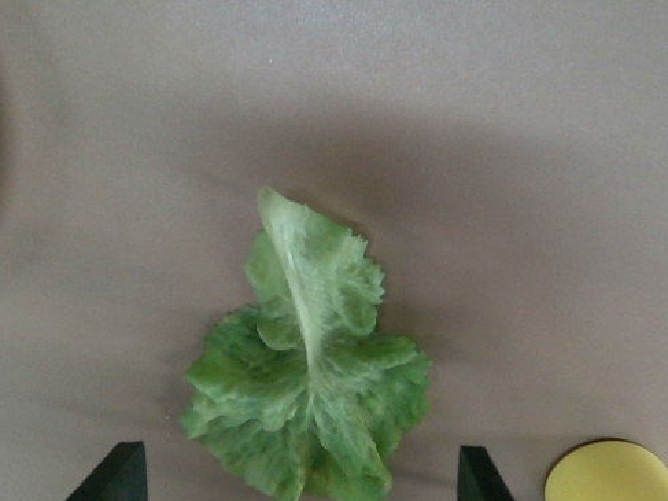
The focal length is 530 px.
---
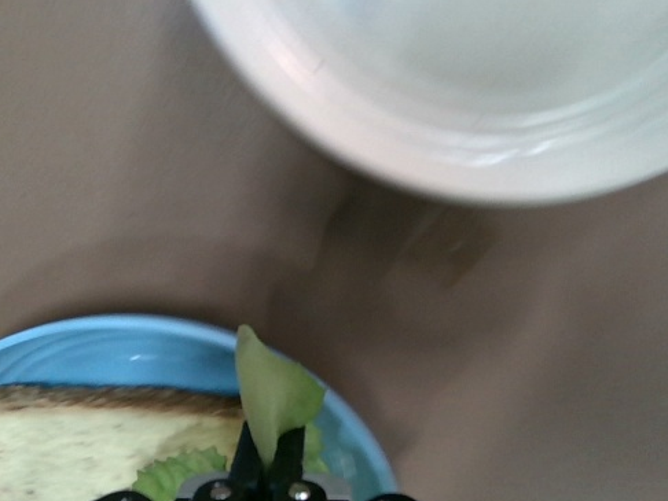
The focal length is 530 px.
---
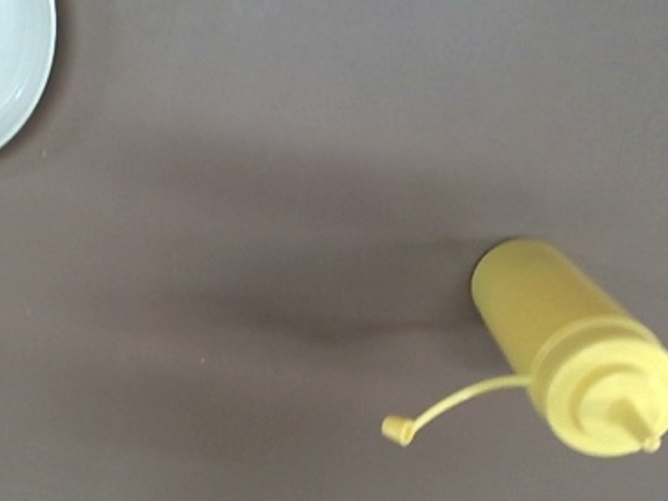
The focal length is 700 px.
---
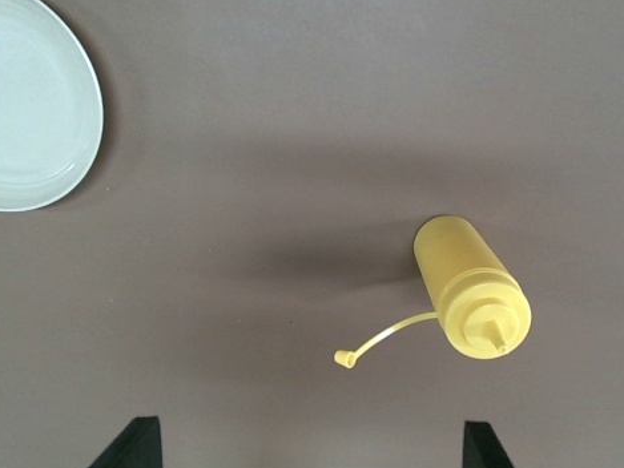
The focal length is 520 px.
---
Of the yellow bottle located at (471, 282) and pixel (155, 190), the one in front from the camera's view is the yellow bottle located at (471, 282).
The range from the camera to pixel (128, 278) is 54cm.
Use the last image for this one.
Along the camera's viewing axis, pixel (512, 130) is 47cm out.
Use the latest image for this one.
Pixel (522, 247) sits 50cm from the camera.
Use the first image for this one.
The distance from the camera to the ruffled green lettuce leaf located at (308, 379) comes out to 25cm.
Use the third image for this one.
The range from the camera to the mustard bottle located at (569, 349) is 34cm.
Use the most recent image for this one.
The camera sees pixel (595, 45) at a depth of 44cm.
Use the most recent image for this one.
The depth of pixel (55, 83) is 47cm.
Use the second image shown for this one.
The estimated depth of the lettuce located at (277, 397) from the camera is 15cm.
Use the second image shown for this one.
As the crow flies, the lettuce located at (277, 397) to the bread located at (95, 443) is 10cm.
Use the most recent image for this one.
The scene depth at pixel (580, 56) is 44cm.
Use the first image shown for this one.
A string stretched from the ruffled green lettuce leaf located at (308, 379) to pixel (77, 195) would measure 14cm.
